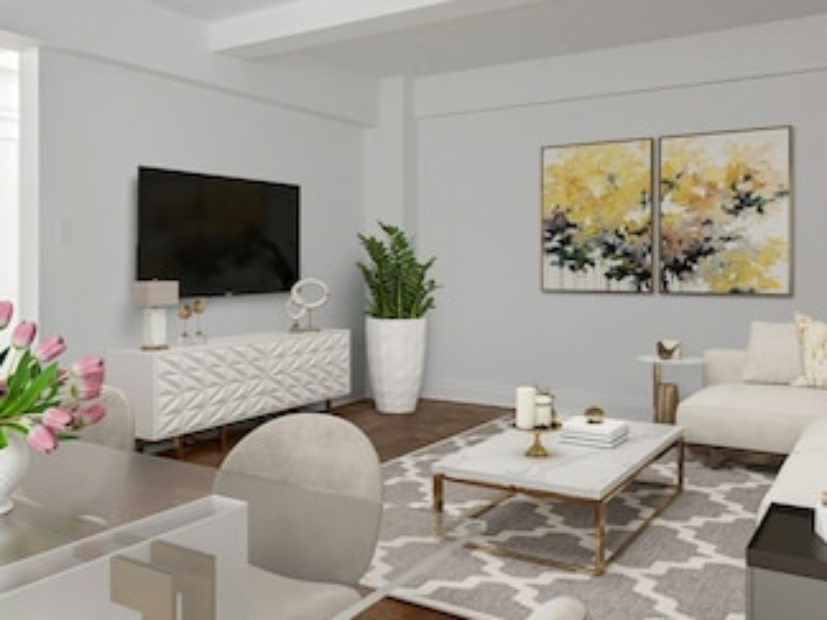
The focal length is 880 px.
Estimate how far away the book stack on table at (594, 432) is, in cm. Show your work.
Endpoints: (559, 431), (628, 434)
True size ≈ 30.7 cm
Apparent size = √((628 − 559)² + (434 − 431)²) = 69 px
Distance = focal length × true size ÷ apparent size = 880 × 30.7 ÷ 69 = 391.5 cm
